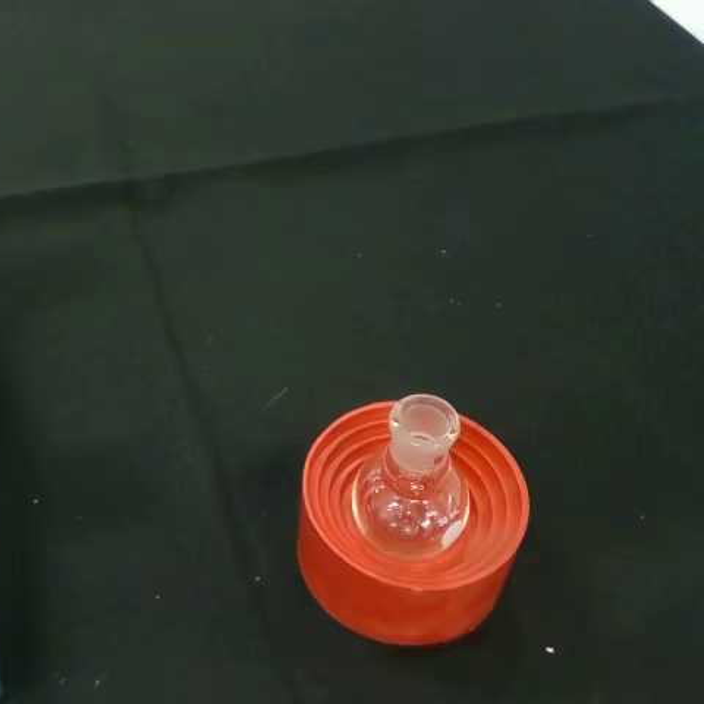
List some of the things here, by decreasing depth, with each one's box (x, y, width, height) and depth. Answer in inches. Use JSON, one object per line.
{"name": "glass round-bottom flask", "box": [352, 395, 119, 164], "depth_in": 14.2}
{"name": "red flask stand", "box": [298, 402, 231, 243], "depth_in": 14.0}

